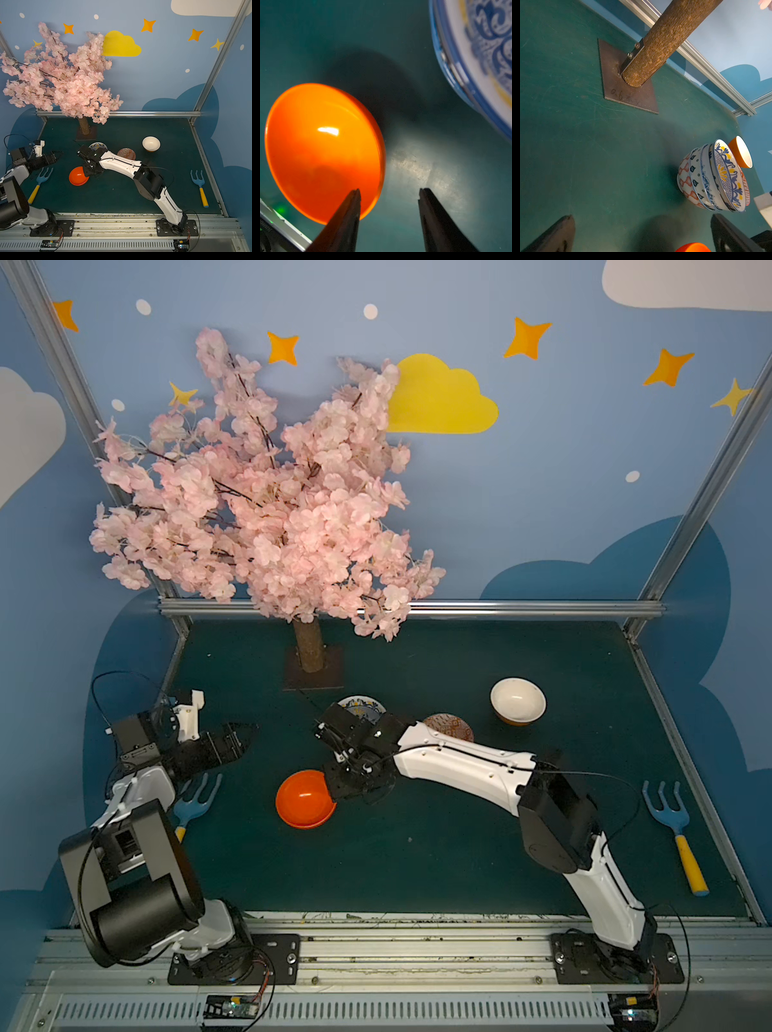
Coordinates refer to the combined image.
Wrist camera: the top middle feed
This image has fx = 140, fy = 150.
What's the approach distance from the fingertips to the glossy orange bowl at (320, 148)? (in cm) 6.0
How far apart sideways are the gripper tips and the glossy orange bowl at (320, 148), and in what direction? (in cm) 7.5 left
